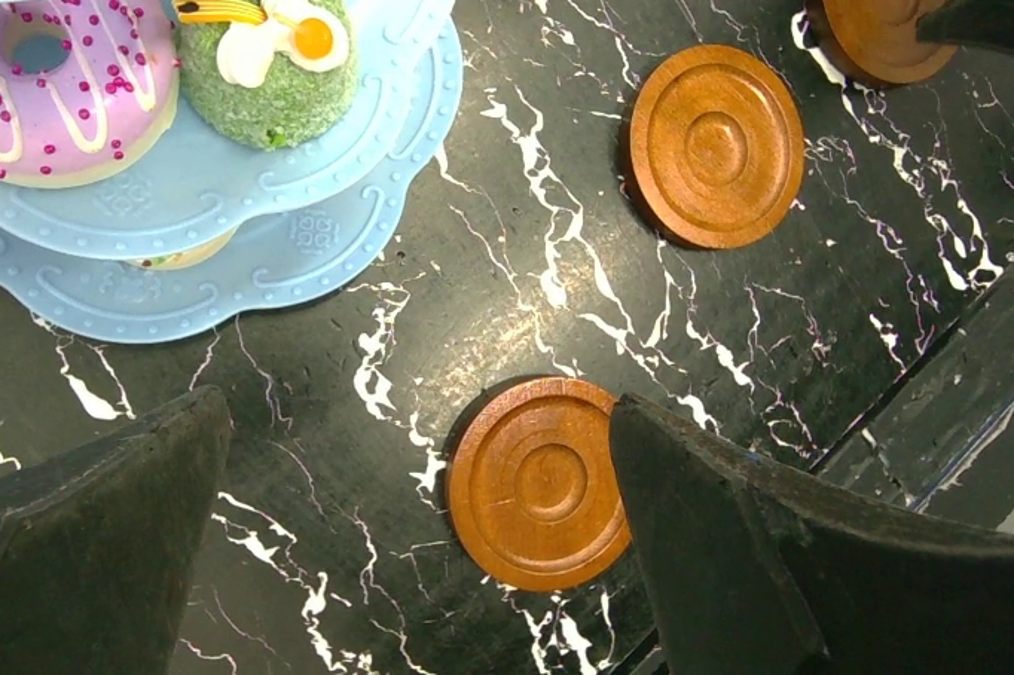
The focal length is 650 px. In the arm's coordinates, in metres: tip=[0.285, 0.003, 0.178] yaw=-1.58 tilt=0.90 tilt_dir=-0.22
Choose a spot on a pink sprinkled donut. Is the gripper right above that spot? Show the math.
Pink sprinkled donut: pixel (51, 128)
Going straight down, the gripper lands at: (333, 358)
Error right in the image: about -0.085 m
Error up in the image: about 0.065 m
Image right, in the arm's axes = (cos(yaw), sin(yaw)) = (cos(-1.58), sin(-1.58)) = (-0.009, -1.000)
Image up, in the arm's axes = (-sin(yaw), cos(yaw)) = (1.000, -0.009)
Move = error right * image right + error up * image up = -0.085 * (-0.009, -1.000) + 0.065 * (1.000, -0.009) = (0.066, 0.084) m
Target = tip + move = (0.285, 0.003) + (0.066, 0.084) = (0.351, 0.087) m
Distance to move = sqrt(0.066^2 + 0.084^2) = 0.107 m
Lined up (within 0.02 m)? 0.107 >= 0.02, so no
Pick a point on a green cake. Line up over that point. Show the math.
Green cake: pixel (269, 116)
Going straight down, the gripper lands at: (333, 358)
Error right in the image: about -0.032 m
Error up in the image: about 0.077 m
Image right, in the arm's axes = (cos(yaw), sin(yaw)) = (cos(-1.58), sin(-1.58)) = (-0.009, -1.000)
Image up, in the arm's axes = (-sin(yaw), cos(yaw)) = (1.000, -0.009)
Move = error right * image right + error up * image up = -0.032 * (-0.009, -1.000) + 0.077 * (1.000, -0.009) = (0.077, 0.031) m
Target = tip + move = (0.285, 0.003) + (0.077, 0.031) = (0.362, 0.034) m
Distance to move = sqrt(0.077^2 + 0.031^2) = 0.083 m
Already lined up (within 0.02 m)? 0.083 >= 0.02, so no
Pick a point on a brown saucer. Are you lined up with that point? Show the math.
Brown saucer: pixel (533, 488)
Going straight down, the gripper lands at: (333, 358)
Error right in the image: about 0.102 m
Error up in the image: about -0.068 m
Image right, in the arm's axes = (cos(yaw), sin(yaw)) = (cos(-1.58), sin(-1.58)) = (-0.009, -1.000)
Image up, in the arm's axes = (-sin(yaw), cos(yaw)) = (1.000, -0.009)
Move = error right * image right + error up * image up = 0.102 * (-0.009, -1.000) + (-0.068) * (1.000, -0.009) = (-0.069, -0.101) m
Target = tip + move = (0.285, 0.003) + (-0.069, -0.101) = (0.216, -0.098) m
Distance to move = sqrt((-0.069)^2 + (-0.101)^2) = 0.122 m
Lined up (within 0.02 m)? 0.122 >= 0.02, so no
